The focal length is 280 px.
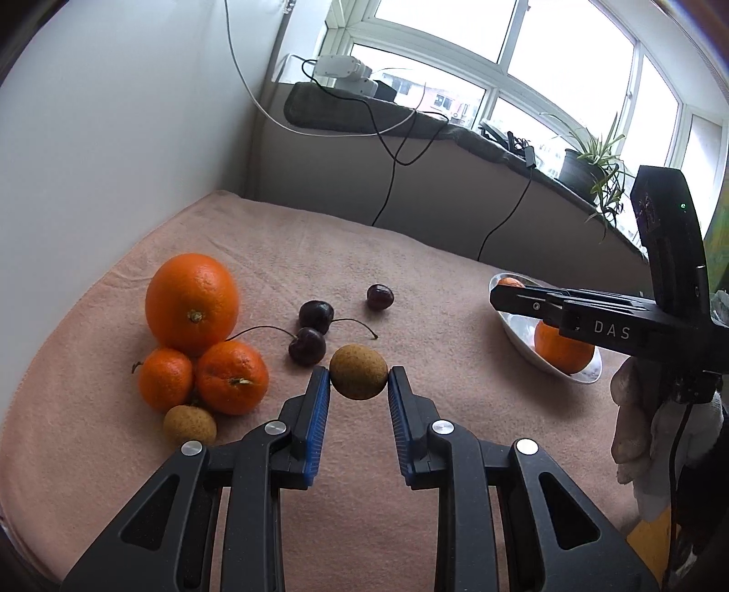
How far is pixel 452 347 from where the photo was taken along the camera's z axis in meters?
0.241

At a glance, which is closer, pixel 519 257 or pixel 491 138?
pixel 519 257

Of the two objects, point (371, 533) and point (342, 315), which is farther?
point (342, 315)

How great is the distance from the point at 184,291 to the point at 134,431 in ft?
0.284

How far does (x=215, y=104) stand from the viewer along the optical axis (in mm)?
259

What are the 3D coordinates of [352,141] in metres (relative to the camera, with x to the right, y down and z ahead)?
(-0.011, -0.286, 0.437)

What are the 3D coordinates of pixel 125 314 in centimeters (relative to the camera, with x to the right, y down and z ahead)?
(-17.8, 0.8, 15.9)

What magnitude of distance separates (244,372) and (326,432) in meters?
0.059

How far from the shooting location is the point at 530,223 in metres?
0.516

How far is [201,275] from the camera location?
0.456 ft

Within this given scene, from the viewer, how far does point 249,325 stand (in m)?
0.196

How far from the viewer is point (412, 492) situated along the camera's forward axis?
0.420ft

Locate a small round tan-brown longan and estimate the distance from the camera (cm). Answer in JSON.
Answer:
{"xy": [358, 371], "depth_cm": 11.2}

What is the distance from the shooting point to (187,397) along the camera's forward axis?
12.2 centimetres

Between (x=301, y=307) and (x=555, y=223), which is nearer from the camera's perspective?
(x=301, y=307)

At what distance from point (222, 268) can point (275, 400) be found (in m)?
0.087

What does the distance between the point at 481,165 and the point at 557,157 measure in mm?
1129

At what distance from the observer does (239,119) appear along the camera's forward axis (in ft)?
1.142
